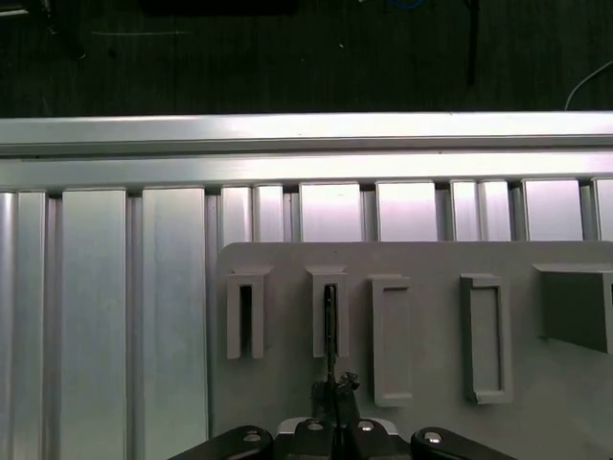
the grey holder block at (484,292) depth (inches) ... 7.0
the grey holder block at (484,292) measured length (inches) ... 2.3
